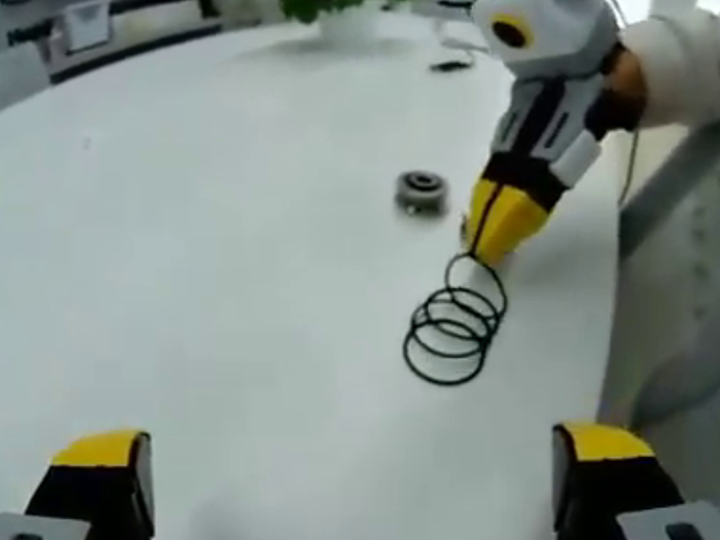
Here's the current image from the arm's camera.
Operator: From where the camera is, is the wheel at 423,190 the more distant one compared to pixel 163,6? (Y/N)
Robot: N.
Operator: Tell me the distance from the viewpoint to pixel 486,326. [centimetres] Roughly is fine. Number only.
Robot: 22
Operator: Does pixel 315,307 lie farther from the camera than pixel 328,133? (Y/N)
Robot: N.
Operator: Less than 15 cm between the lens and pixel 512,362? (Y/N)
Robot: N.
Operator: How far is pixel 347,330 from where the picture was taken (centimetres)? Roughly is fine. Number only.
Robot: 22
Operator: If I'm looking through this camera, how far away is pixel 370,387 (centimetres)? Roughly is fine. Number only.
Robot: 19
